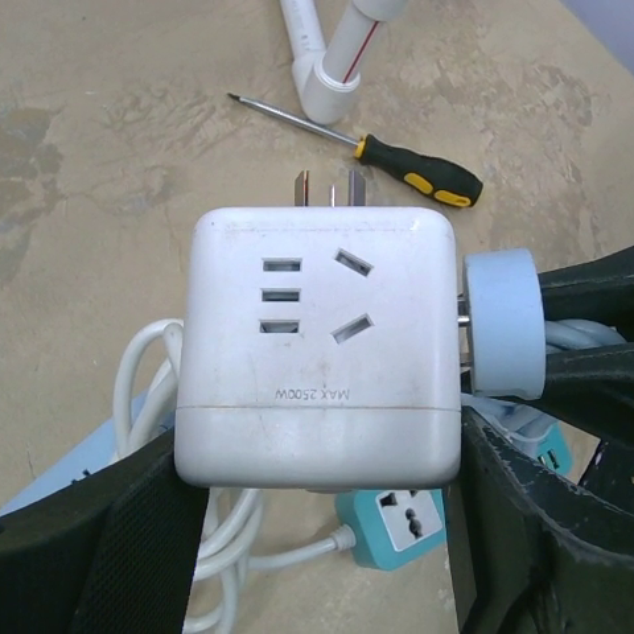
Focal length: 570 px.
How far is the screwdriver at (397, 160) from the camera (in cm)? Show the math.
Real size: about 18.2 cm
Endpoints: (250, 98), (478, 195)
Size in the image = sqrt((478 - 250)^2 + (195 - 98)^2) = 248 px
Depth = focal length * real size / size in the image = 570 * 18.2 / 248 = 41.8 cm
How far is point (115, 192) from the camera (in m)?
0.353
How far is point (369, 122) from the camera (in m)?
0.445
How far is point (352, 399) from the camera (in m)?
0.104
